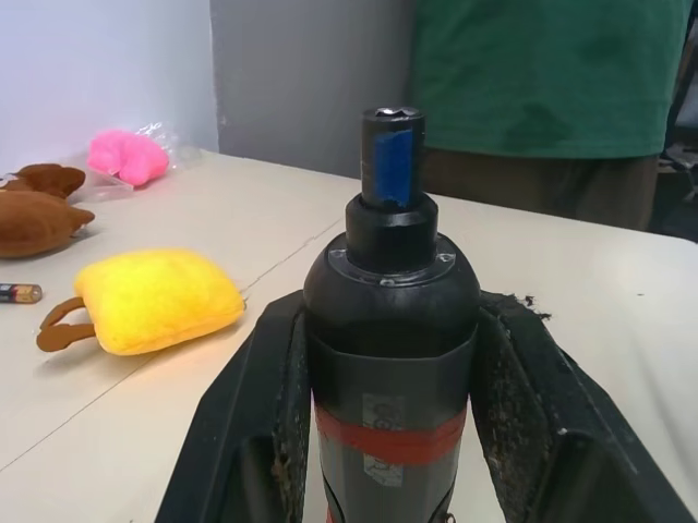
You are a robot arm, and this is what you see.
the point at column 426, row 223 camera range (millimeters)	73
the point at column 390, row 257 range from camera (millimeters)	73
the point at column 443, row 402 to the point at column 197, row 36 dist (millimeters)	847
